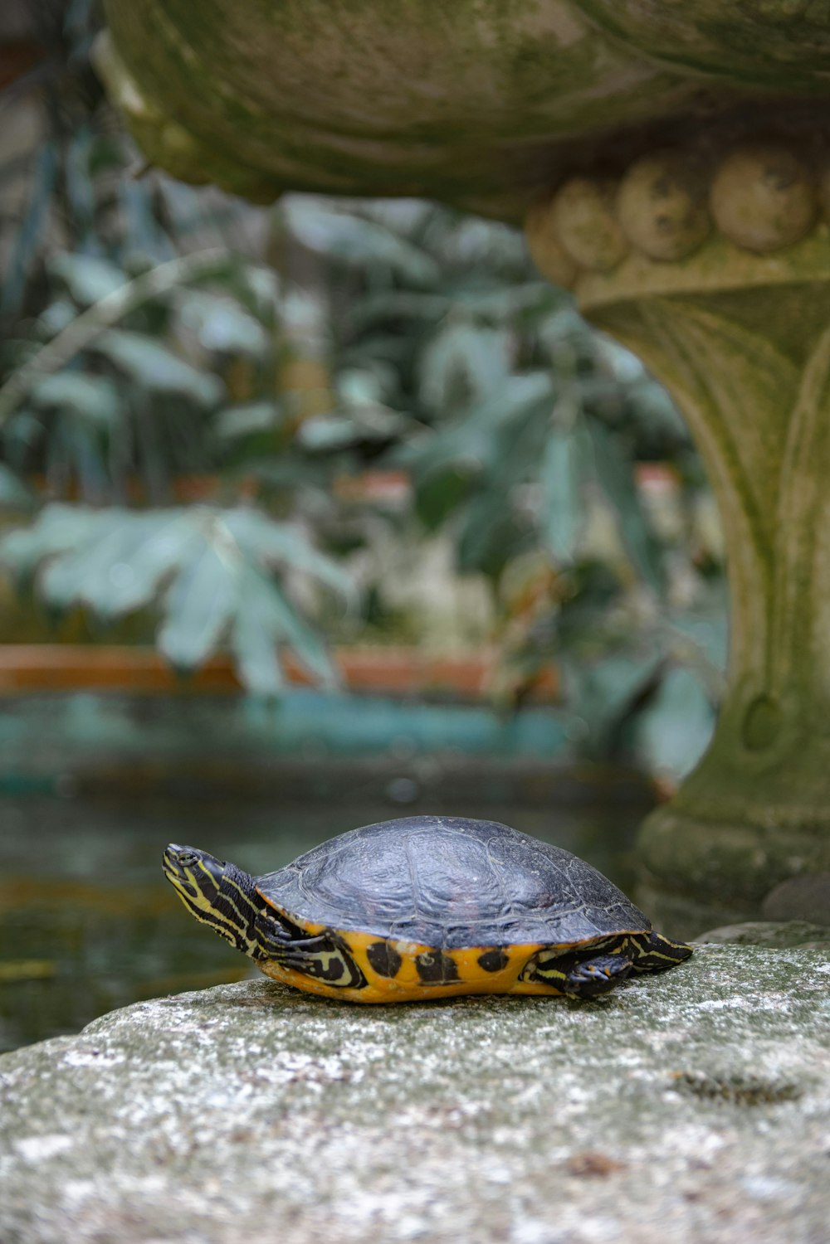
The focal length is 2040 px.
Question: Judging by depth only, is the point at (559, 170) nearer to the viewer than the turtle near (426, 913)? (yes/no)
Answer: No.

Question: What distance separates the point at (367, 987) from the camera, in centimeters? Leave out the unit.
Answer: 100.1

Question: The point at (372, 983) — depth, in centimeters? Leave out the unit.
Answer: 99.7

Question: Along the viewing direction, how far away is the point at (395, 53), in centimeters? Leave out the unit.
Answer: 118.0

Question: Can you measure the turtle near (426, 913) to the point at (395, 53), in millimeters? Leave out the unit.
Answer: 505

